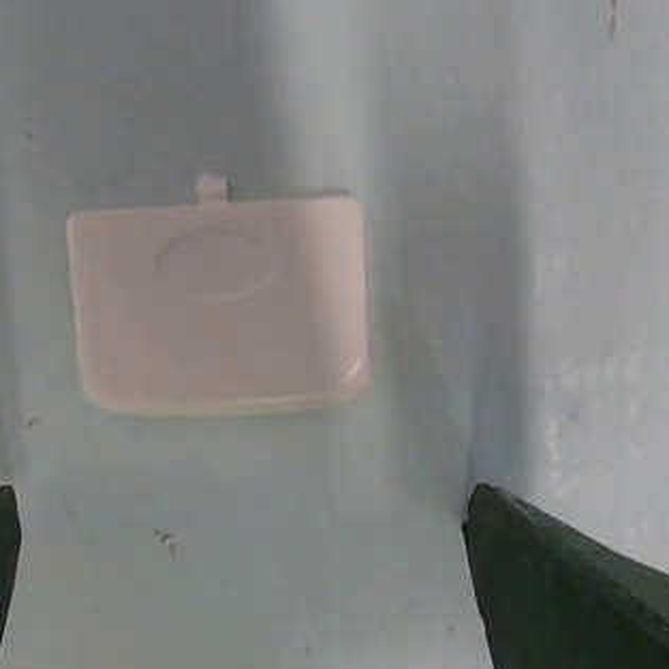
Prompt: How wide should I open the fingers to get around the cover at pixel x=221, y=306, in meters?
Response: Roughly 0.051 meters.

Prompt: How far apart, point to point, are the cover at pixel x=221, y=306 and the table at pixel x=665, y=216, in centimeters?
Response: Roughly 7.4 centimeters.

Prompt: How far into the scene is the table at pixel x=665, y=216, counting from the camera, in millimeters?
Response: Roughly 135 millimeters.

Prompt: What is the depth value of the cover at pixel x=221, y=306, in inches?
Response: Roughly 5.7 inches.

